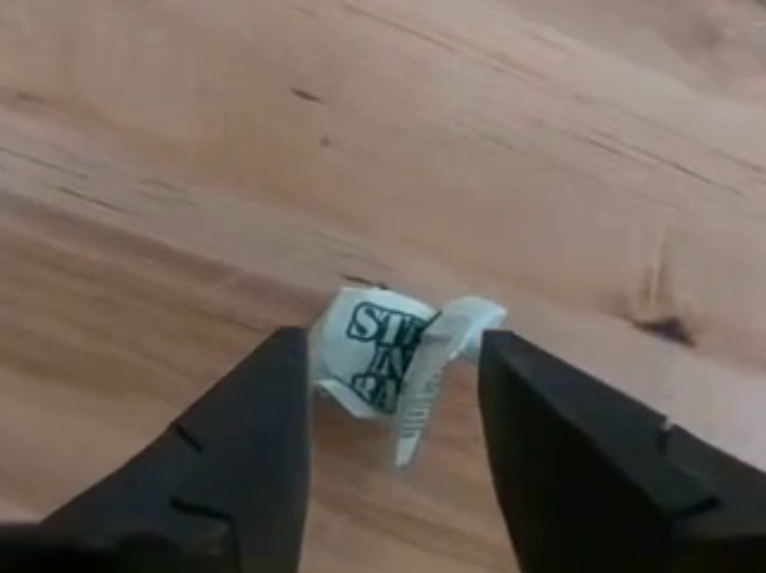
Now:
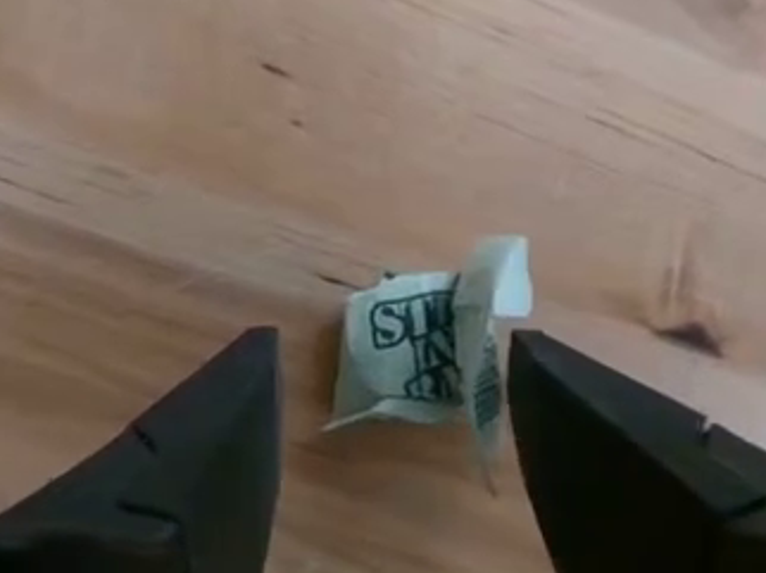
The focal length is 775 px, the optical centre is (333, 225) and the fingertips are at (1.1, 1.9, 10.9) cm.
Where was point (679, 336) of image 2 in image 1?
[657, 328]
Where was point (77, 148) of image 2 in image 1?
[134, 164]
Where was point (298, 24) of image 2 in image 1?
[327, 56]
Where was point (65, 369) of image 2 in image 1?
[122, 355]
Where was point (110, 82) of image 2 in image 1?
[163, 106]
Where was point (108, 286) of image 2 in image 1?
[160, 284]
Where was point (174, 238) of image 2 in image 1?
[218, 243]
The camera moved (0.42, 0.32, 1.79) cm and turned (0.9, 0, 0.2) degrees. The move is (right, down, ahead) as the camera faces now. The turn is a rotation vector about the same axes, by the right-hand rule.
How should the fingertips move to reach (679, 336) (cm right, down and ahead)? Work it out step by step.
Match in image 1: (657, 328)
Lens distortion: small
Corrected for the turn = (657, 328) rotated by (-0.9, 0, -0.2) degrees = (658, 339)
Parallax in x = 658 - 679 = -21 px
Pixels from centre = 658 - 333 = 325 px
Depth = (focal length * move right - pixels from centre * move ahead) / parallax = (775 * 0.42 - 325 * 1.79) / (-21) = (325.5 - 581.75) / (-21) = -256.25 / (-21) = 12.2 cm
Right of the camera = (x - centre x) * depth / focal length = (679 - 333) * 12.2 / 775 = 5.4 cm
Down from the camera = (y - centre y) * depth / focal length = (336 - 225) * 12.2 / 775 = 1.7 cm
Offset = (right, down, depth) - fingertips = (5.4, 1.7, 12.2) - (1.1, 1.9, 10.9) = (4.3, -0.2, 1.3) cm
If I closed now, would that point be between the fingertips? maybe
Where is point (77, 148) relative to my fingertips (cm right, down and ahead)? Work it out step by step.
Match in image 1: (134, 164)
Lens distortion: small
Corrected for the turn = (134, 164) rotated by (-0.9, 0, -0.2) degrees = (134, 177)
Parallax in x = 134 - 77 = 57 px
Pixels from centre = 134 - 333 = -199 px
Depth = (focal length * move right - pixels from centre * move ahead) / parallax = (775 * 0.42 - (-199) * 1.79) / 57 = (325.5 - (-356.21)) / 57 = 681.71 / 57 = 12.0 cm
Right of the camera = (x - centre x) * depth / focal length = (77 - 333) * 12.0 / 775 = -4.0 cm
Down from the camera = (y - centre y) * depth / focal length = (148 - 225) * 12.0 / 775 = -1.2 cm
Offset = (right, down, depth) - fingertips = (-4.0, -1.2, 12.0) - (1.1, 1.9, 10.9) = (-5.1, -3.1, 1.1) cm
If I closed now, would that point be between the fingertips? no
